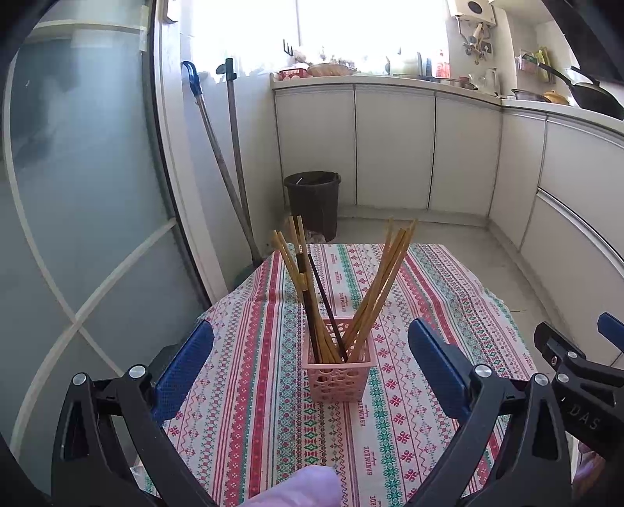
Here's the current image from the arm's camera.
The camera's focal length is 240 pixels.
depth from camera for the perforated wall at x=337, y=380
In millimeters, please. 239 millimetres.
Check whether the distance from the camera to point x=247, y=412 is below 100 millimetres. Return a boolean. False
Give the depth of point x=513, y=233 relative to the camera. In millimeters, please. 858 millimetres.
dist the perforated wall at x=337, y=380 to point x=146, y=218 (millimeters)? 358 millimetres.
depth of point x=146, y=218
In millimeters, please. 314 millimetres.
Guess how far point x=125, y=186 is from the lens. In millimeters, please. 260 millimetres.
